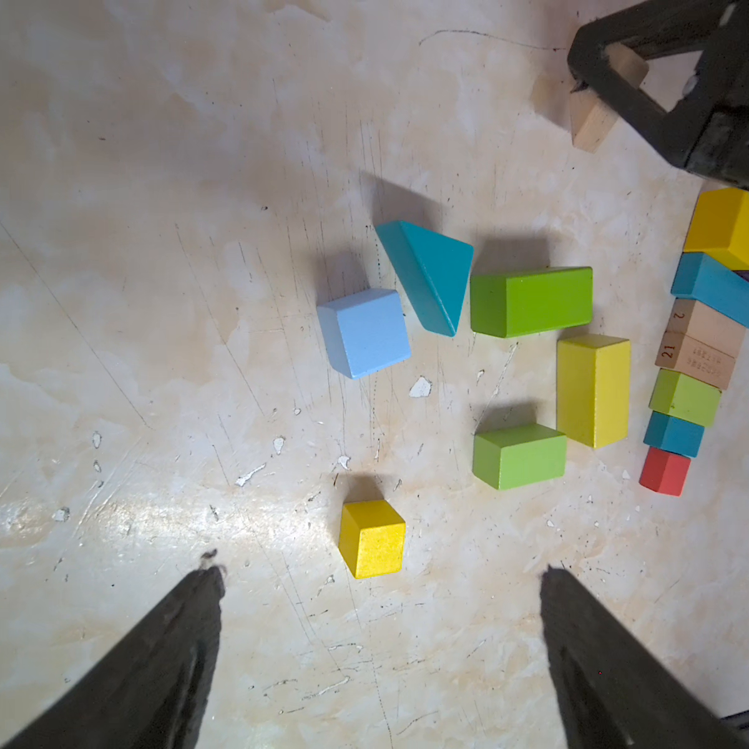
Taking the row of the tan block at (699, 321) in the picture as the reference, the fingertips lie below it.
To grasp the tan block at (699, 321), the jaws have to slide right.
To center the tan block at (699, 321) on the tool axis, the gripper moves 238 millimetres right and 26 millimetres down.
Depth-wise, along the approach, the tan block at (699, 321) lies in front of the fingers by 220 millimetres.
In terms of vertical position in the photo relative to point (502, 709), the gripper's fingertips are further up.
